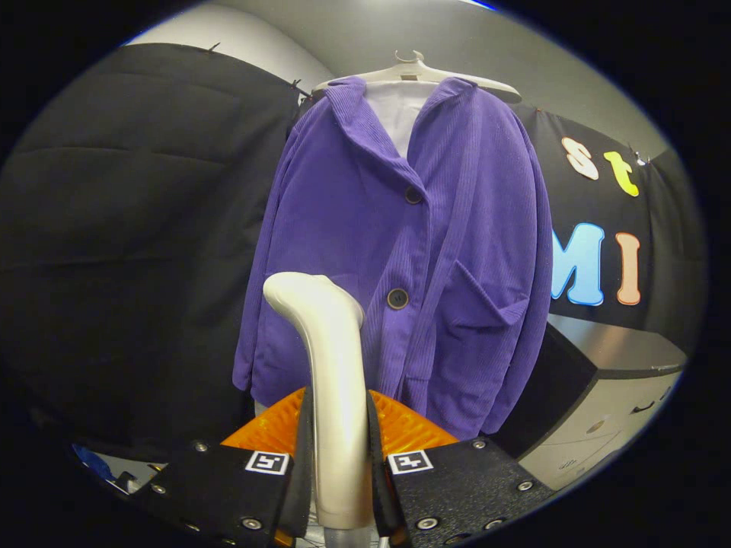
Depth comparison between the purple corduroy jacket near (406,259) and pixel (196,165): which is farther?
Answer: Pixel (196,165) is further away.
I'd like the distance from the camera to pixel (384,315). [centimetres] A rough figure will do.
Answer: 23 cm or so.
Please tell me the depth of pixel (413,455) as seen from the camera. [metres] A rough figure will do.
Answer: The camera is 0.06 m from pixel (413,455).
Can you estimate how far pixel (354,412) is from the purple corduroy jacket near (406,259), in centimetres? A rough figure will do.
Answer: Roughly 17 cm.
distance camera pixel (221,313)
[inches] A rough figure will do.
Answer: About 29 in.
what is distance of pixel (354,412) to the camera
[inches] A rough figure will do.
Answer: Maybe 4 in.
